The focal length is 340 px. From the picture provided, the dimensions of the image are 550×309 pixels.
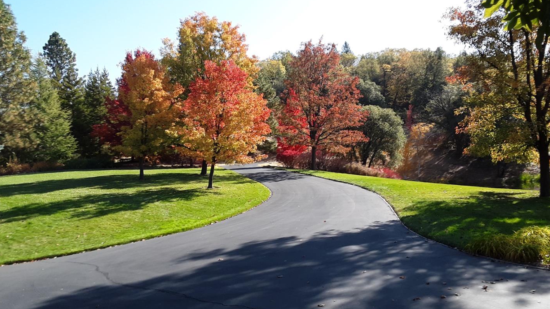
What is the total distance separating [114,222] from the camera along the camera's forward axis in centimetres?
1321

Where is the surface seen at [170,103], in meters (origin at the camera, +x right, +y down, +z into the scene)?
(-6.86, -3.37, 22.51)

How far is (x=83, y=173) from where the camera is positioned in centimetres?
2937

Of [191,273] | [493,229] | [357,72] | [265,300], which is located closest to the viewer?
[265,300]

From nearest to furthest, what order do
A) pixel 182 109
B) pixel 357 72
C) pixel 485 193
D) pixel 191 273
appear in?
pixel 191 273 < pixel 485 193 < pixel 182 109 < pixel 357 72

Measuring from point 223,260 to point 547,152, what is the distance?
46.5 feet

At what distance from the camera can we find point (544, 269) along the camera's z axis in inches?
244

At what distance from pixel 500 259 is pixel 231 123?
561 inches

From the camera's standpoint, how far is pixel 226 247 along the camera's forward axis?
29.0ft

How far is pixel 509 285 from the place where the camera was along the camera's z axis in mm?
5486

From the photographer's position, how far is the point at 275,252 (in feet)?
26.2

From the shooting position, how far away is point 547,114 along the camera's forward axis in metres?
14.3

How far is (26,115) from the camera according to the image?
2833 cm

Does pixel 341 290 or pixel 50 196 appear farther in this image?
pixel 50 196

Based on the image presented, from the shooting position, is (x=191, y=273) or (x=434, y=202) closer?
(x=191, y=273)

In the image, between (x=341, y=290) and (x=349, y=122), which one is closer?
(x=341, y=290)

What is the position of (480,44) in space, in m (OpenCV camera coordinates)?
(8.68, -4.65, 14.23)

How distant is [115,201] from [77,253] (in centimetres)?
684

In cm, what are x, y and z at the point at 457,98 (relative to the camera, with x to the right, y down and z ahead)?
(1966, -604, 3638)

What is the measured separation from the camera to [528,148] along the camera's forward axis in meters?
14.6

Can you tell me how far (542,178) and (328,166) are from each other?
18696 millimetres

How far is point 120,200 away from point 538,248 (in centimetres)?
1616

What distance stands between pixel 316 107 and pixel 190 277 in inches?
989
